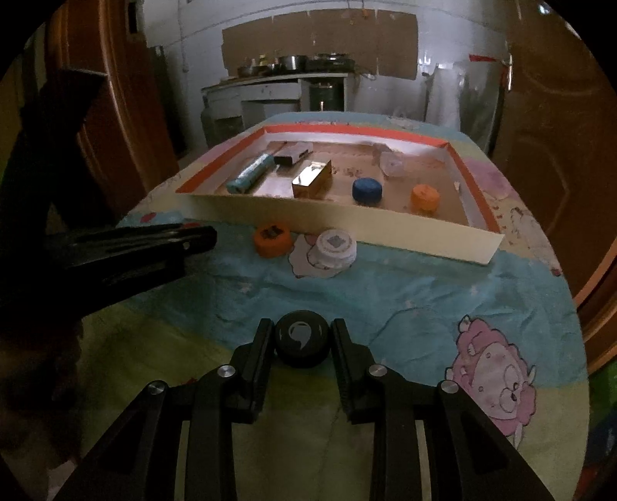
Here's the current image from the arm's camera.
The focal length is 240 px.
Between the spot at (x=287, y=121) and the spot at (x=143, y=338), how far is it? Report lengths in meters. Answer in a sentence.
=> Taking depth into account, the spot at (x=143, y=338) and the spot at (x=287, y=121) are 0.543 m apart.
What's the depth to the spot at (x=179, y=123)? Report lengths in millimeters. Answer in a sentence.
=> The spot at (x=179, y=123) has a depth from the camera of 2185 mm.
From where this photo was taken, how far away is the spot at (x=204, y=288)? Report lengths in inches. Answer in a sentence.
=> The distance from the camera to the spot at (x=204, y=288) is 6.4 in.
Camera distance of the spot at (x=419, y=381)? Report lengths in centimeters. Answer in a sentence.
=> Looking through the camera, the spot at (x=419, y=381) is about 10.7 cm away.
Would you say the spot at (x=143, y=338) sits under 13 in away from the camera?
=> Yes.
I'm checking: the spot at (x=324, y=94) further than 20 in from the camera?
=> Yes.
